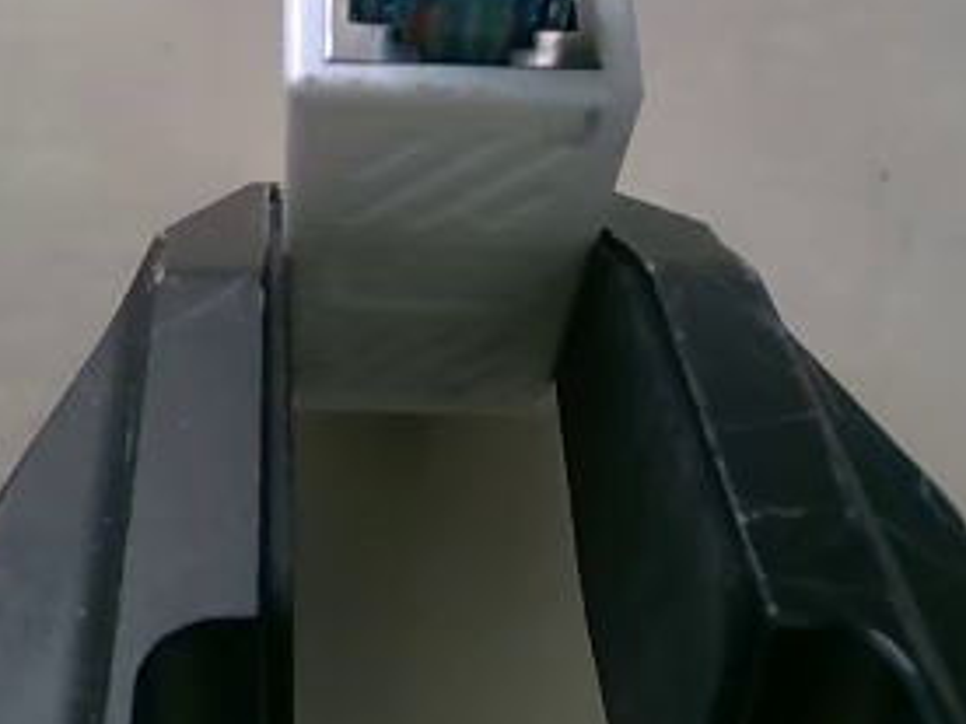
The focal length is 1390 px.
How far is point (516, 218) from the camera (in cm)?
8.4
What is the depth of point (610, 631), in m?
0.078
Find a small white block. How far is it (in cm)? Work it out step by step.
Location: (449, 190)
Edges: (288, 152), (624, 152)
Size in the image = 624 - 288 = 336 px
Actual size ≈ 2.0 cm
Depth = focal length · actual size / size in the image = 1390 · 2.0 / 336 = 8.3 cm
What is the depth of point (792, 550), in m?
0.062
